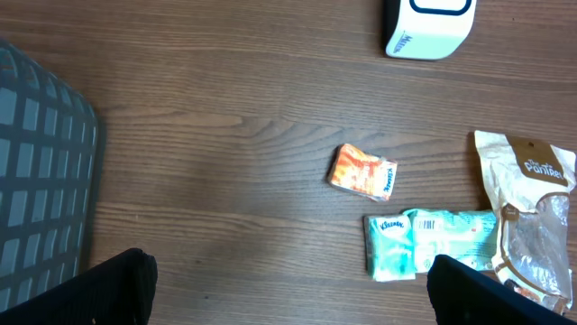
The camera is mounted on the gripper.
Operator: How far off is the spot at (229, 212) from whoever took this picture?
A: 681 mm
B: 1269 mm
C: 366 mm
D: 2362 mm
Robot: C
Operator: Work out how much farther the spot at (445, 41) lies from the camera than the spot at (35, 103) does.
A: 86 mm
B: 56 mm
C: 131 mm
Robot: C
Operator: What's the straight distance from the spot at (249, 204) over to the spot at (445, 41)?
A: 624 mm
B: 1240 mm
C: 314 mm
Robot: C
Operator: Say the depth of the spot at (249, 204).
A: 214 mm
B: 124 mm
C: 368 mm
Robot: C
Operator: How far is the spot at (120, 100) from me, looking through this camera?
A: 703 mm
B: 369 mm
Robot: B
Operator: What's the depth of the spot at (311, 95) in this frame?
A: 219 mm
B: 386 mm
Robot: B
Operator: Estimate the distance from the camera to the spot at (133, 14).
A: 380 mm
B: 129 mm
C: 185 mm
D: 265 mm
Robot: A
